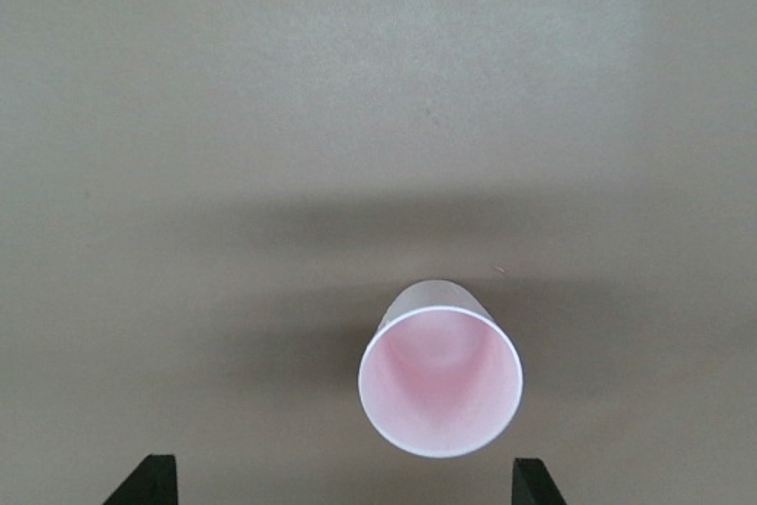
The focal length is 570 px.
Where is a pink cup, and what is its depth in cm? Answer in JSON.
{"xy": [439, 370], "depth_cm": 34.0}
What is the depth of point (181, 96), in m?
0.32
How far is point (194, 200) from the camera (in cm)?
33.2
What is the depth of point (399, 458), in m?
0.36
